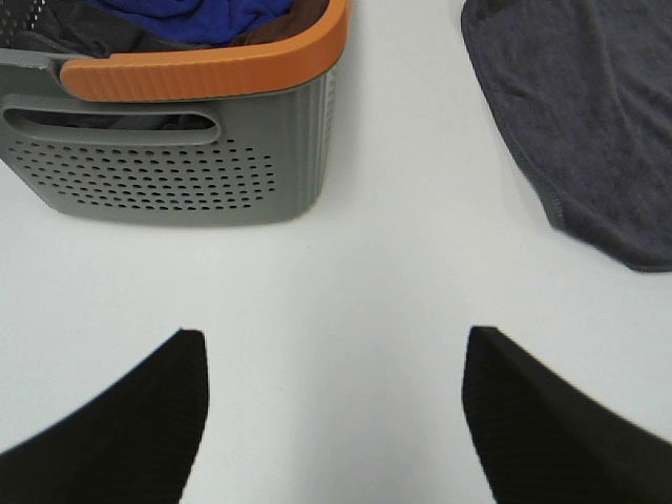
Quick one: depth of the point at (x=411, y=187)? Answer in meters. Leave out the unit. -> 0.448
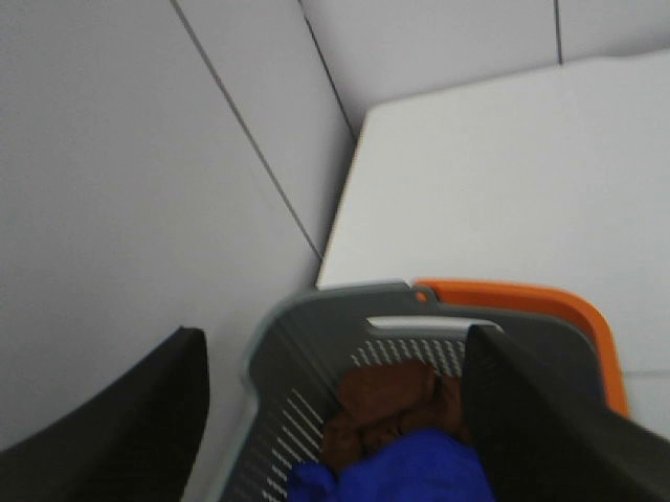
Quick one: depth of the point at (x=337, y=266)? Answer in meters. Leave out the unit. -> 0.726
